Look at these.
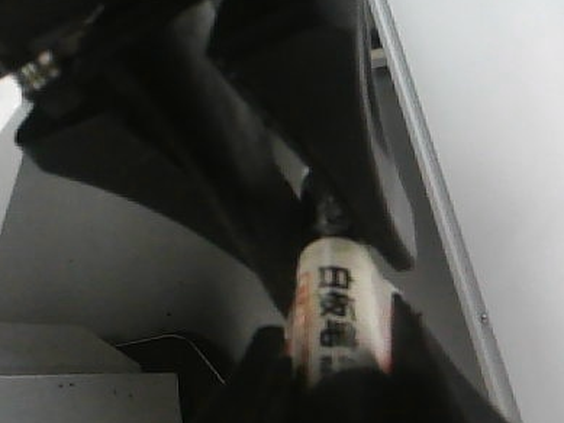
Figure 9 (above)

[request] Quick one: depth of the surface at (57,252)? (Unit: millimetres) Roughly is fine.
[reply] It's about 1222 millimeters away.
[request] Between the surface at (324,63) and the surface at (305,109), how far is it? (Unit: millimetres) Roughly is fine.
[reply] Roughly 11 millimeters in a straight line.
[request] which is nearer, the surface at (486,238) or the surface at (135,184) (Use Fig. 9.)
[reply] Should be the surface at (135,184).
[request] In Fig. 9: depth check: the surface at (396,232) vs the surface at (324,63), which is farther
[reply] The surface at (396,232) is the farther one.
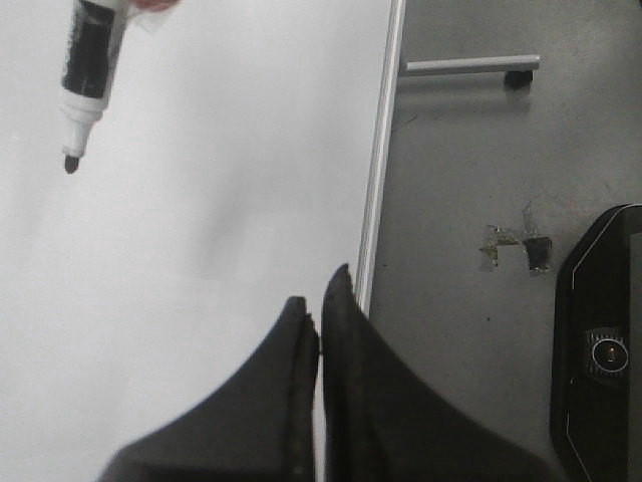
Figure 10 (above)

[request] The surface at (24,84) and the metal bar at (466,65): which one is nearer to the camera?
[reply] The surface at (24,84) is in front.
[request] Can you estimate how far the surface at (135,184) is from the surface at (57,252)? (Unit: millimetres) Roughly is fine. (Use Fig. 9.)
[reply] Best guess: 1139 millimeters.
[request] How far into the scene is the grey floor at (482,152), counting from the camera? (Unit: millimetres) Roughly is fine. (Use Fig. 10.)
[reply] It's roughly 1059 millimeters from the lens.
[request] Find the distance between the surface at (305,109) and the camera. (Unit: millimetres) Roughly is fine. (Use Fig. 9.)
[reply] About 123 millimeters from the camera.
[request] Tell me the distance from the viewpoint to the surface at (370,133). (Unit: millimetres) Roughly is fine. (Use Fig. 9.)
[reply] Close to 132 millimeters.
